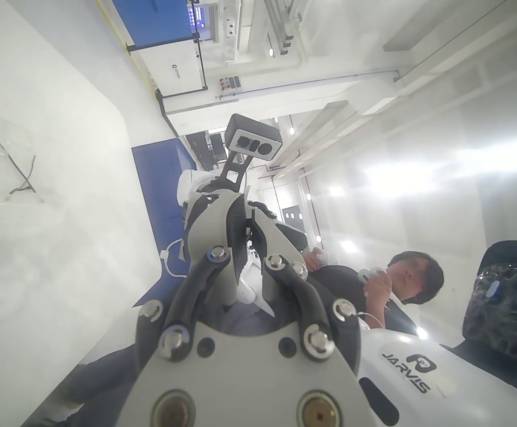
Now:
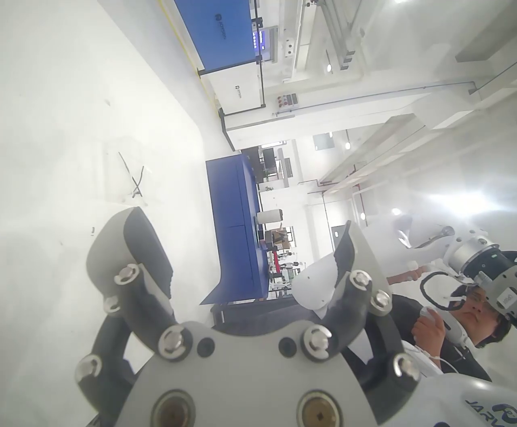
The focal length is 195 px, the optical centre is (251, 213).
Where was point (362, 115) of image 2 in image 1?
[302, 101]
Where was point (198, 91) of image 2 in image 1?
[128, 69]
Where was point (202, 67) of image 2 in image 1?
[132, 42]
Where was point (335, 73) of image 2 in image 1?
[276, 57]
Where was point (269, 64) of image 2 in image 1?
[210, 44]
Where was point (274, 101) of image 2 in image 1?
[216, 83]
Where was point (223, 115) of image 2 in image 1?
[162, 97]
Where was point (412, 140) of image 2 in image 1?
[346, 125]
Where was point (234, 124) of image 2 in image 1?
[174, 107]
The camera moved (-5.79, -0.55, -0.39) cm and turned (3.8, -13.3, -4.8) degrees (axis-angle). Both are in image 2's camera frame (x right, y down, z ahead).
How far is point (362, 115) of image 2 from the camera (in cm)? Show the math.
Same point in image 1: (302, 101)
Lens distortion: small
Corrected for the turn = (302, 101) rotated by (-3.8, 13.3, 4.8) degrees = (361, 114)
Disparity in x = 361 − 362 = -1 px, too small to triangulate
Depth ≈ 427.8 cm
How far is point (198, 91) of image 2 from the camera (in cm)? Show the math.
Same point in image 1: (128, 69)
Lens distortion: too large to triangulate
Depth ≈ 316.8 cm
